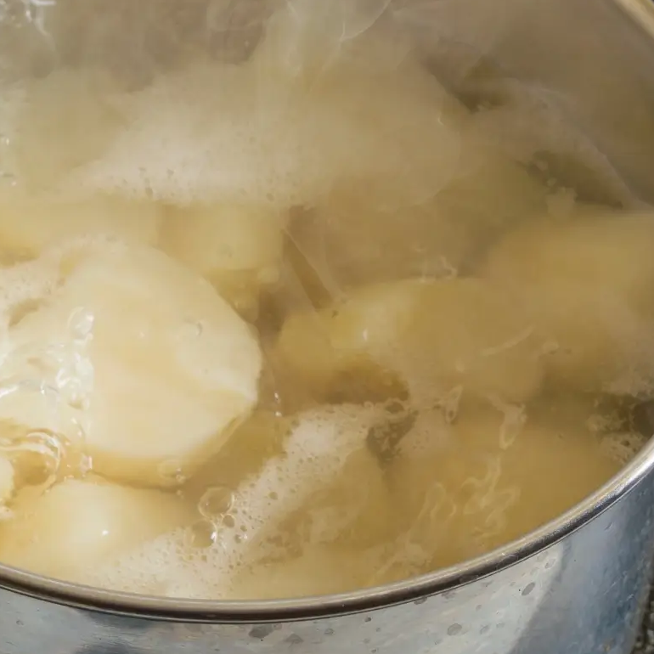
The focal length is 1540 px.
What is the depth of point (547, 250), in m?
0.396
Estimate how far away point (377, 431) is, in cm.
36.9
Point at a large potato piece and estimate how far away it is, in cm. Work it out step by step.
Pixel: (132, 364)
Endpoints: (12, 344), (256, 387)
Apparent span = sqrt((256 - 12)^2 + (387 - 344)^2) = 248 px
Real span: about 5.9 cm
Depth = focal length * real span / apparent span = 1540 * 5.9 / 248 = 36.6 cm
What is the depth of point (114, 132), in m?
0.434
